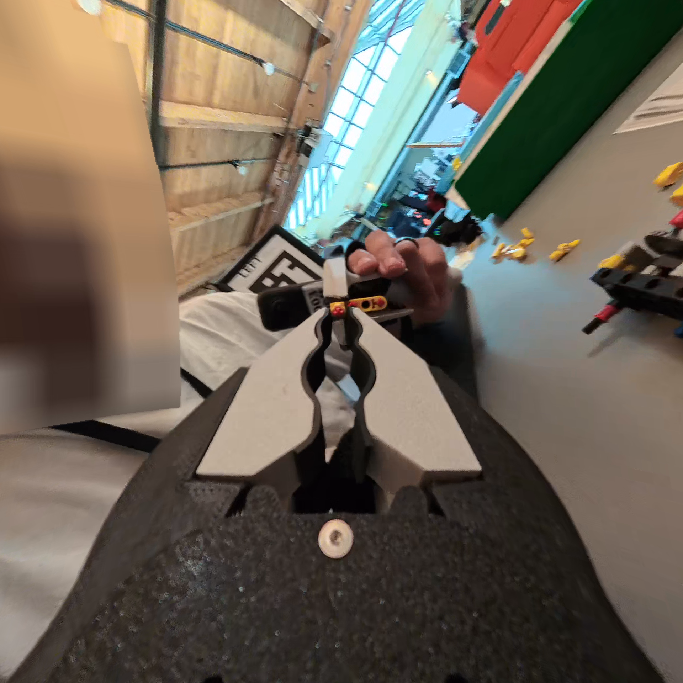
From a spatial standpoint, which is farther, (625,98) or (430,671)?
(625,98)

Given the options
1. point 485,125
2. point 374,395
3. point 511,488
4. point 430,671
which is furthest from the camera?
point 485,125

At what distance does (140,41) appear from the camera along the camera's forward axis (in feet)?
7.59

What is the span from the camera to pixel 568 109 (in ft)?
1.24

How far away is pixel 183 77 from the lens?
2856mm

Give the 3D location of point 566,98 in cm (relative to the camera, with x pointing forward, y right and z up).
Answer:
(37.3, 29.2, 31.6)

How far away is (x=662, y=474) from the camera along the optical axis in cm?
10.5

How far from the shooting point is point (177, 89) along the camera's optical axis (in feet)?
9.45

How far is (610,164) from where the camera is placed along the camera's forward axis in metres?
0.28

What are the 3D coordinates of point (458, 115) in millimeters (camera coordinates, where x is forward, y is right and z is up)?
(4759, 1941, 3760)

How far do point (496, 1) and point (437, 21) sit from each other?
5.72m

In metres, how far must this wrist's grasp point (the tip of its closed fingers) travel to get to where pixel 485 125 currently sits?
1.08

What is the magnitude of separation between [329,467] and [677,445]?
0.18 metres

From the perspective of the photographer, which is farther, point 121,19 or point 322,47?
point 322,47

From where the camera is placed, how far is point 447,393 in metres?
0.09

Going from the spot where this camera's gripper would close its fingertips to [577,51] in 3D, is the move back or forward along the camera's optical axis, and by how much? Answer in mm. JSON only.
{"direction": "forward", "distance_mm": 196}

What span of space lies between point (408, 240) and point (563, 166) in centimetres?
32.8

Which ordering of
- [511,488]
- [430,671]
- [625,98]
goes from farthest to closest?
[625,98] > [511,488] > [430,671]

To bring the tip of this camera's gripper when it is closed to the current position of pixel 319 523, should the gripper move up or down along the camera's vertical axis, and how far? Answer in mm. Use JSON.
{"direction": "down", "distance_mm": 48}

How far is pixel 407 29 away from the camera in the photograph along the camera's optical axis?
4.88 meters

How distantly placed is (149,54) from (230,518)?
11.723 feet

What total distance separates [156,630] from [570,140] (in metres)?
0.59

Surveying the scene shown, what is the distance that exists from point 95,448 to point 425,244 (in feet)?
1.15

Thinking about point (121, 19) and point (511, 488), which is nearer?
point (511, 488)

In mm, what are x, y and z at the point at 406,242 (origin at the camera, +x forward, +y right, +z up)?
(225, 51, 77)

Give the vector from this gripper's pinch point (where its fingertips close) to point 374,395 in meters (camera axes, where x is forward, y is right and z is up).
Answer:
(-0.068, 0.011, -0.031)

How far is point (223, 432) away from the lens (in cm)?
7.3
